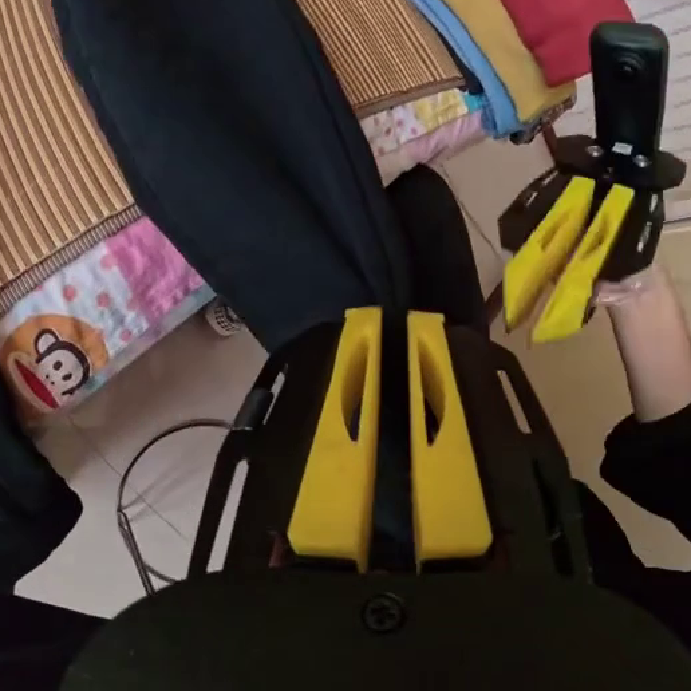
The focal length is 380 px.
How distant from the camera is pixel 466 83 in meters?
0.382

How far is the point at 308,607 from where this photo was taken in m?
0.050

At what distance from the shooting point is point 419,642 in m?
0.044

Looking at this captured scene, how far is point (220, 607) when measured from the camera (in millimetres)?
51

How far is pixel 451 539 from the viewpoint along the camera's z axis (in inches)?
2.48

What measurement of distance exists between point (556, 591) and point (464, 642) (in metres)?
0.017

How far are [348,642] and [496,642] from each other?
0.021m

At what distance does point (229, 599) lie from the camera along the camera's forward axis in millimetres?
51

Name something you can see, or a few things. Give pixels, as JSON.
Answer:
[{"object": "patchwork bed", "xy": [114, 293]}]

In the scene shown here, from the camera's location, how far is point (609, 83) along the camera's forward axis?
0.462 ft

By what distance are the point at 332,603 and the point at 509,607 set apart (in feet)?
0.087

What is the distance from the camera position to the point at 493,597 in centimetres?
4.7

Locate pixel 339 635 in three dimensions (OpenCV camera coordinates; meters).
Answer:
(-0.002, 0.042, 0.046)

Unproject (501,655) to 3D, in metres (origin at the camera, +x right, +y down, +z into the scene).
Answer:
(0.020, 0.044, 0.040)

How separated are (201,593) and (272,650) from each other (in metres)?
0.015
